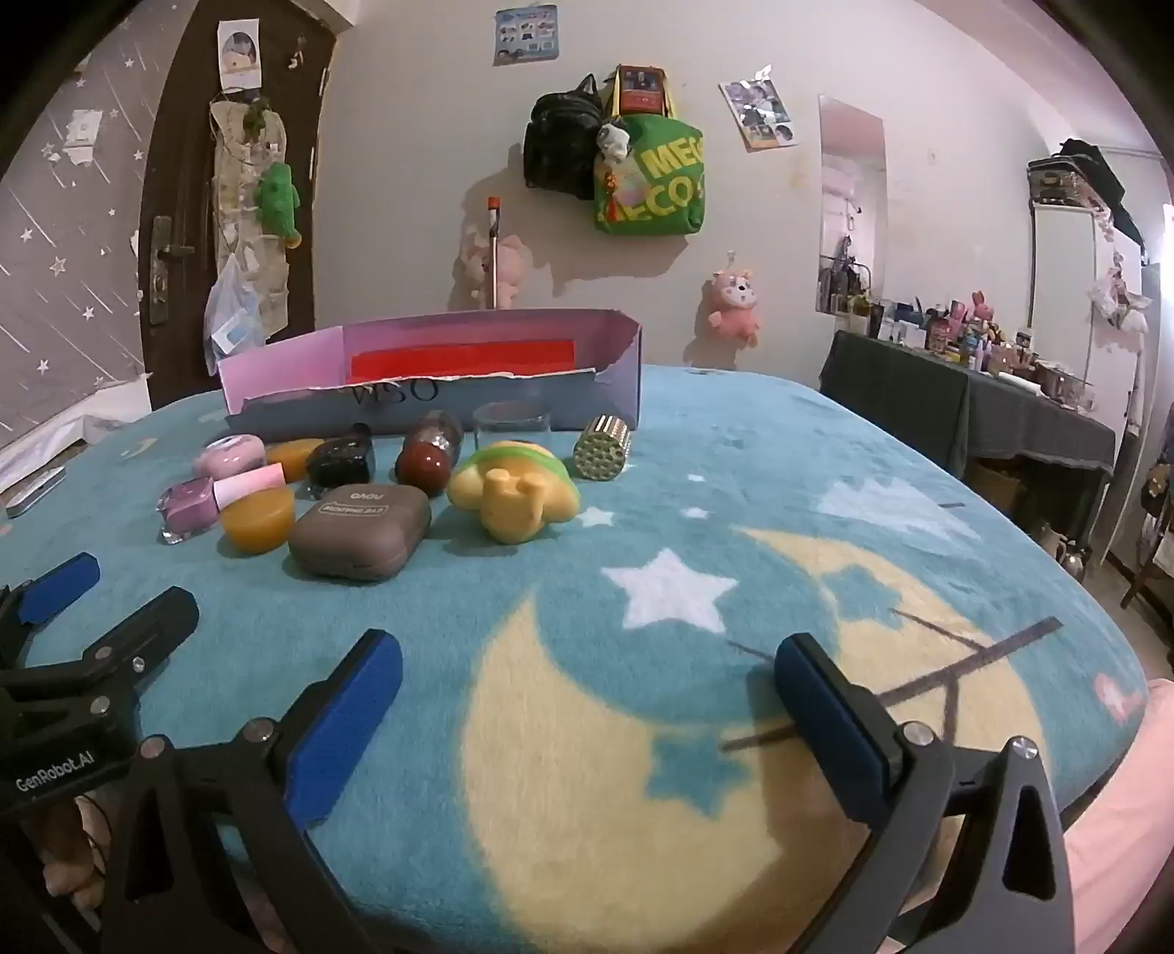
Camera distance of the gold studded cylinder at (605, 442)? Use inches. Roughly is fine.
8 in.
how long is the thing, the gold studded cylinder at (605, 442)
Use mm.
35 mm.
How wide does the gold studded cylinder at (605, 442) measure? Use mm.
25 mm.
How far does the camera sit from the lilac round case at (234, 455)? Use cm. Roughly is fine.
20 cm.
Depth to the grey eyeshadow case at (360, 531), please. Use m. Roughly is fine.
0.14 m.
